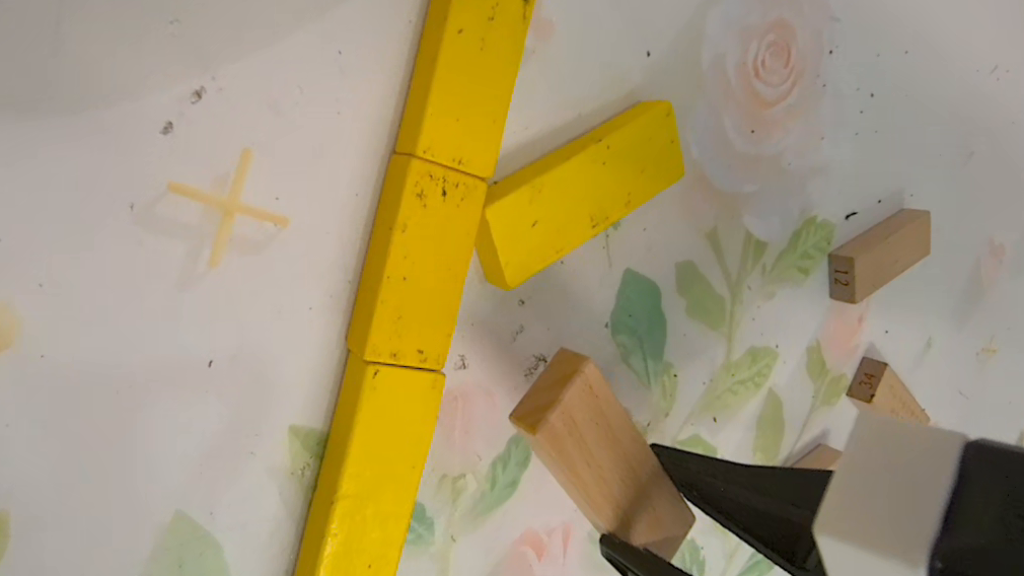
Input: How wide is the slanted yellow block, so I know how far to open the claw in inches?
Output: 1.3 inches
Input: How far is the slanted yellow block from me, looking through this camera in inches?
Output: 9.4 inches
